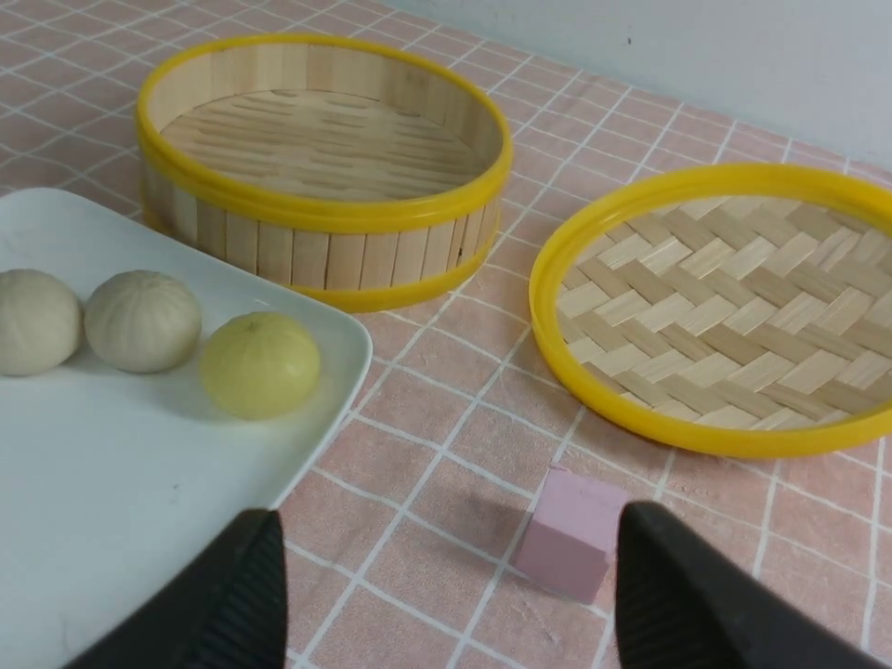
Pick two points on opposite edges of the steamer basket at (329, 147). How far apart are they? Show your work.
Actual size ≈ 22.4 cm
Edges: (143, 88), (496, 229)
Size in the image = sqrt((496 - 143)^2 + (229 - 88)^2) = 380 px
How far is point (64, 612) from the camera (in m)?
0.308
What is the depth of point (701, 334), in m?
0.470
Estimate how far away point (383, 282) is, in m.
0.464
